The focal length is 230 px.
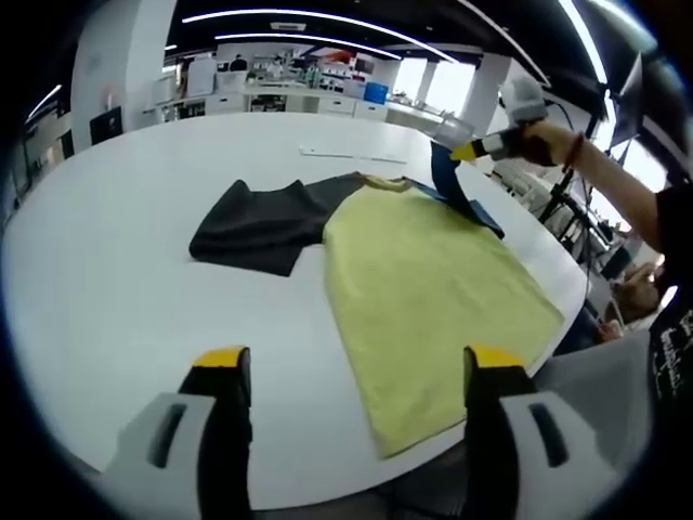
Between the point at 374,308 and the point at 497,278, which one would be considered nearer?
the point at 374,308

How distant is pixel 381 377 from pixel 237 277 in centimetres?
17.0

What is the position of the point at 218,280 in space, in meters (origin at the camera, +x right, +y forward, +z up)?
(-0.143, 0.206, -0.026)

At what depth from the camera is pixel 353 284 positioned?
242mm

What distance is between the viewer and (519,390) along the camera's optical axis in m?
0.060

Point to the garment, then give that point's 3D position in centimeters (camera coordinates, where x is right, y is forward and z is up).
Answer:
[422, 271], at (8.6, 28.2, -2.1)

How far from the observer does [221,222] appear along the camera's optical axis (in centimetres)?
24.7

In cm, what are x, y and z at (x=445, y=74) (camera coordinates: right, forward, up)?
(221.5, 395.1, 443.4)

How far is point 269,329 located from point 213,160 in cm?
43.2

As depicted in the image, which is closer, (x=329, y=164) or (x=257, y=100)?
(x=329, y=164)

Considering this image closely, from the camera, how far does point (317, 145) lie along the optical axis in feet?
1.850

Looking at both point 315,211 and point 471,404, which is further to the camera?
point 315,211

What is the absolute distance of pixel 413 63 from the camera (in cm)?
431.8

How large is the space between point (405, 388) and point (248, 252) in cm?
21.4

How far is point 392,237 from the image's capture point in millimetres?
317

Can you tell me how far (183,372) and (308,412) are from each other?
108 millimetres

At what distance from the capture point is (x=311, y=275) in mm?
241

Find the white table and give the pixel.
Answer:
(97,282)

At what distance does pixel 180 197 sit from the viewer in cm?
29.3
